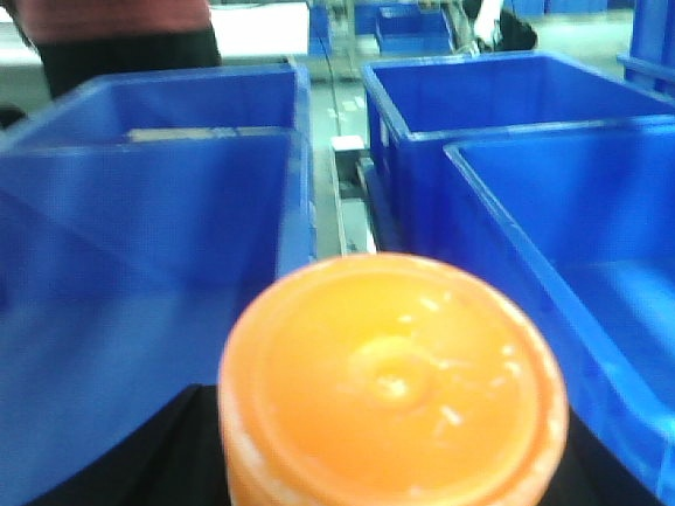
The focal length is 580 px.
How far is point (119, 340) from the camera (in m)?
0.571
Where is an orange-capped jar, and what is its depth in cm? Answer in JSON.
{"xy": [391, 385], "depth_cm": 8.1}
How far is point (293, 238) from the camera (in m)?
0.372
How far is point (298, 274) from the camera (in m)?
0.097
